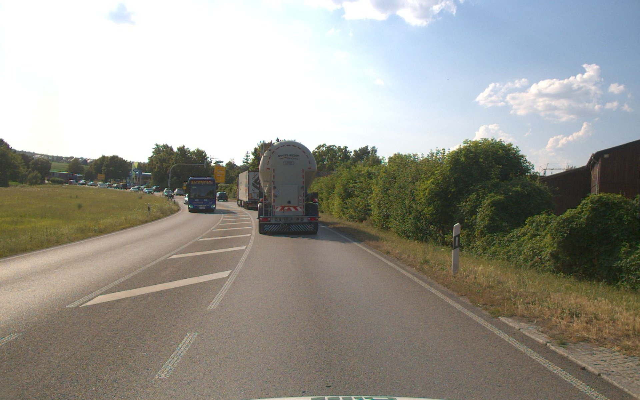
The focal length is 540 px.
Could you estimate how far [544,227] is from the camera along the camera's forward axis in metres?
11.5

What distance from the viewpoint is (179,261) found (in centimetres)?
1286

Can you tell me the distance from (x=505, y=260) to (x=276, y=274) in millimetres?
6374

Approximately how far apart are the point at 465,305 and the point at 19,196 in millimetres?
57662

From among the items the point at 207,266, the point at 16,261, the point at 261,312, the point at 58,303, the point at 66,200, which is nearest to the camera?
the point at 261,312

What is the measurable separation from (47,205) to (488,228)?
3870 centimetres

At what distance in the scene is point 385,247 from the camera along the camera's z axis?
16.0m

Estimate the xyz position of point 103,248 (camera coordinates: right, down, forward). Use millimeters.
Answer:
(-6602, 1466, 16031)

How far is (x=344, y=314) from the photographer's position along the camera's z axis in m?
7.21

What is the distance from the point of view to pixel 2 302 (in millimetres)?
7865

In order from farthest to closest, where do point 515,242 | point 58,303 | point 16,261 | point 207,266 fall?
point 515,242 → point 16,261 → point 207,266 → point 58,303

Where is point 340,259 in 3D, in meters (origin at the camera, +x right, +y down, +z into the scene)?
(0.38, 1.50, 13.48)

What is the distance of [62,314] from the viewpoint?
7.09m

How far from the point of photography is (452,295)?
8.76 meters

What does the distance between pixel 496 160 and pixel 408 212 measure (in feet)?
13.8

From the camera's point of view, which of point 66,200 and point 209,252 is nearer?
point 209,252

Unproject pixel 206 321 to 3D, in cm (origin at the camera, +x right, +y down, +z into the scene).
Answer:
(-148, 148, 671)

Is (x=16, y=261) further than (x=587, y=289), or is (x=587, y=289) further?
(x=16, y=261)

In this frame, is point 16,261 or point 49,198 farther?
point 49,198

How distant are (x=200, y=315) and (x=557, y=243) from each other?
7867 mm

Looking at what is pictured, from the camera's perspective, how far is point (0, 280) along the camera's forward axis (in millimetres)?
9751

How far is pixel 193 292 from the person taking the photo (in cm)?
870

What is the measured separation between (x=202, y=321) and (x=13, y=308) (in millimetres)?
2885
